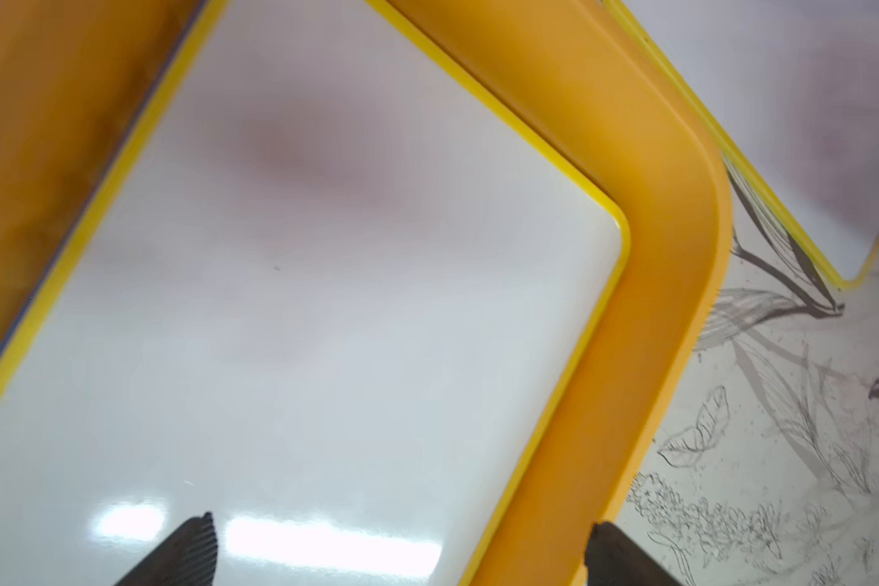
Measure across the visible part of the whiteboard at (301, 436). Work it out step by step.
True span ≈ 23.4 cm
Opposite edges: (41, 289), (480, 537)
Apparent span = √((480 - 41)² + (537 - 289)²) = 504 px
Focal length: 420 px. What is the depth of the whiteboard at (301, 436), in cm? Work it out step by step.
Depth = focal length · true span / apparent span = 420 · 23.4 / 504 = 19.5 cm
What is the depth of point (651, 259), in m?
0.211
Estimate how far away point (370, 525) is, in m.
0.212
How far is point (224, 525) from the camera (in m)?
0.191
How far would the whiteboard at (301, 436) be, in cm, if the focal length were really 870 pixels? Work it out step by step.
Depth = focal length · true span / apparent span = 870 · 23.4 / 504 = 40.4 cm
